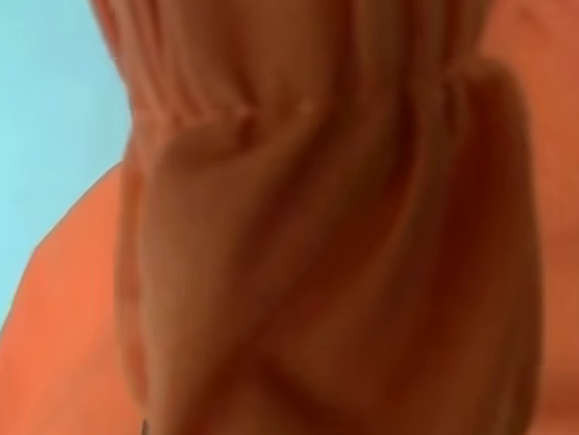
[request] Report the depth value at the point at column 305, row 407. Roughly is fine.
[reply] 7 centimetres.
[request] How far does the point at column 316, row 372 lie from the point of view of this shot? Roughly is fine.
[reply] 8 centimetres.
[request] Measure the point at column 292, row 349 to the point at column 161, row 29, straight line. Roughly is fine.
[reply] 4 centimetres.
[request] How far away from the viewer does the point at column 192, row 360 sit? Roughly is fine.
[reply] 8 centimetres.
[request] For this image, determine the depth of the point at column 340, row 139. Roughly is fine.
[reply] 8 centimetres.
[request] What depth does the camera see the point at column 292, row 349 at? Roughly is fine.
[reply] 8 centimetres.
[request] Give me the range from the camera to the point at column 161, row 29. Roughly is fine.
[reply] 8 centimetres.
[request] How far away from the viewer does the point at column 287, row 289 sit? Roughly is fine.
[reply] 8 centimetres.
